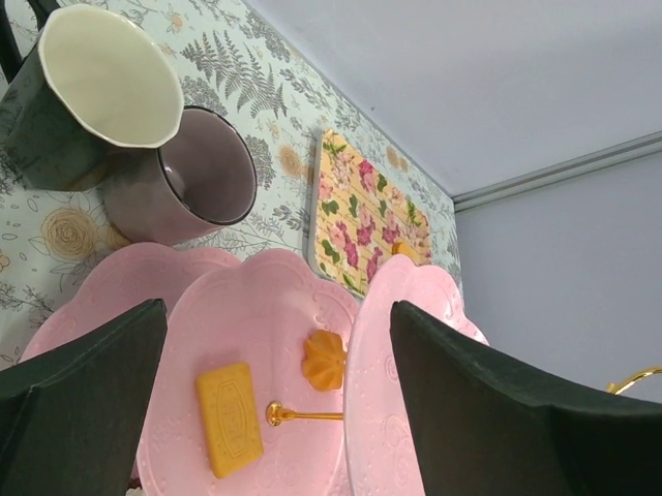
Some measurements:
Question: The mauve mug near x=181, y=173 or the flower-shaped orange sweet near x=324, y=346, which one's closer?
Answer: flower-shaped orange sweet

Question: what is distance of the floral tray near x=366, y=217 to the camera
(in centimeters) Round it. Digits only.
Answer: 63

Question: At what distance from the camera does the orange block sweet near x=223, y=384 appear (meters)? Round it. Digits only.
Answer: 0.24

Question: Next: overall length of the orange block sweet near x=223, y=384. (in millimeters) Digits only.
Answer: 56

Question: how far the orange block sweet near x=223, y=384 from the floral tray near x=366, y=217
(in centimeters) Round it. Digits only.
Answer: 43

